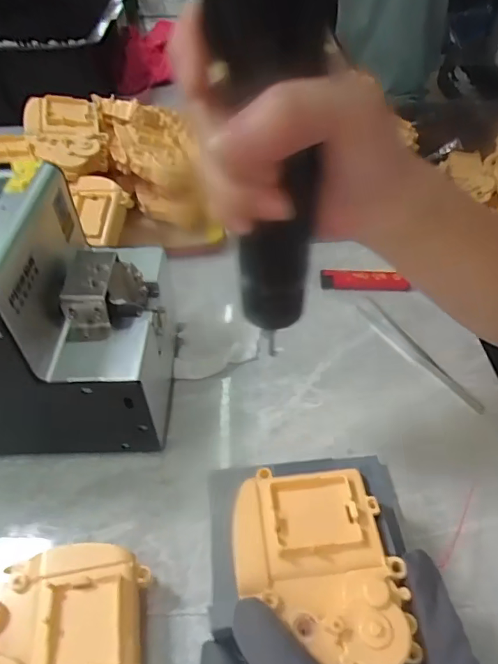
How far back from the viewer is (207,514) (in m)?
0.284

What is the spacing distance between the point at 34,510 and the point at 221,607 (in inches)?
5.20

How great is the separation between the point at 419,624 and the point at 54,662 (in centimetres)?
16.1

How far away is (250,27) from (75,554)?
262mm

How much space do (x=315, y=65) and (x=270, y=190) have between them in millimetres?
86

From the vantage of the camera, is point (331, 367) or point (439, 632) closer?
point (439, 632)

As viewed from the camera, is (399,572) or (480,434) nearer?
(399,572)

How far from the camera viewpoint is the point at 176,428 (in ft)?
1.078

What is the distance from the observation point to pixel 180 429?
12.87 inches

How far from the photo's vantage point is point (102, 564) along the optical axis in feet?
0.786

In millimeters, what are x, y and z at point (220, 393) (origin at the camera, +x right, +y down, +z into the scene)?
(-22, 45, 347)

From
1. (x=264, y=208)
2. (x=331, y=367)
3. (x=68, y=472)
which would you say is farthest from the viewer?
(x=331, y=367)

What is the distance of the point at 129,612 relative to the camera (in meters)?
0.227

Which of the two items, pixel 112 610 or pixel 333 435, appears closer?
pixel 112 610

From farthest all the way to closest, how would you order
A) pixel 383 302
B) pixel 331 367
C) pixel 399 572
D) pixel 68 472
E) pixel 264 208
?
pixel 383 302, pixel 331 367, pixel 68 472, pixel 399 572, pixel 264 208

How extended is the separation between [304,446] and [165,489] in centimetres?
9.5

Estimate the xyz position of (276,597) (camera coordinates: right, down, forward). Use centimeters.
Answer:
(1.2, 11.7, 20.6)

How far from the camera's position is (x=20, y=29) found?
1.063 metres

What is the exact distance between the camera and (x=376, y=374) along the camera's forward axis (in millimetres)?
357

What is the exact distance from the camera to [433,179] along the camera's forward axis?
0.214 meters

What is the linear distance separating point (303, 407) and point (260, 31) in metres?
0.234

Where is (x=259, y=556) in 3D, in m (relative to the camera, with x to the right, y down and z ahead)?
(0.005, 0.104, 0.215)

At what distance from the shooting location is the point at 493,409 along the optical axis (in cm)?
33.2
